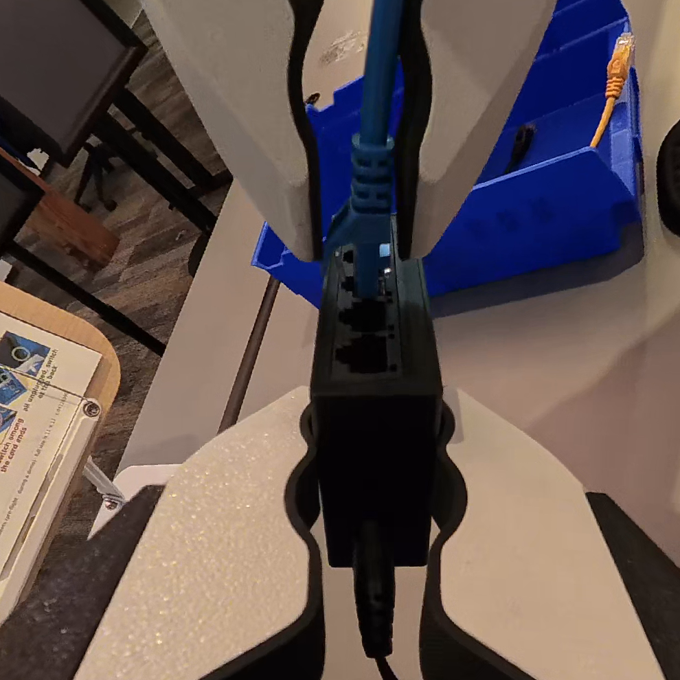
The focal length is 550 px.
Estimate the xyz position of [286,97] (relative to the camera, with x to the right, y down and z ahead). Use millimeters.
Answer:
(-9, -40, 105)

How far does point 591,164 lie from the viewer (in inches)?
13.54

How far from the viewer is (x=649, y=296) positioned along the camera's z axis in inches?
14.54

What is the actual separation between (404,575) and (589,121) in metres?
0.41

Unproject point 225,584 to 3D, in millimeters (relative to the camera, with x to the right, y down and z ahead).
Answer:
(-16, 34, 73)

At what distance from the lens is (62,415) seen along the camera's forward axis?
0.43 m

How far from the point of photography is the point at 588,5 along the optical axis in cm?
47.0

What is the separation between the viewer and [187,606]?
7.0 centimetres

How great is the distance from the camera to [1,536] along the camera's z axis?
0.38 meters

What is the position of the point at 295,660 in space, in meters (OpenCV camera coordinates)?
(-0.006, 0.041, 0.065)

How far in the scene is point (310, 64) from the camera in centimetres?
105.4

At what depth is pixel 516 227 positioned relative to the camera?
1.311ft

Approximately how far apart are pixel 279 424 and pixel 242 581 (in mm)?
41

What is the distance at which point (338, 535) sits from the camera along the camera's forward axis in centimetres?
11.7
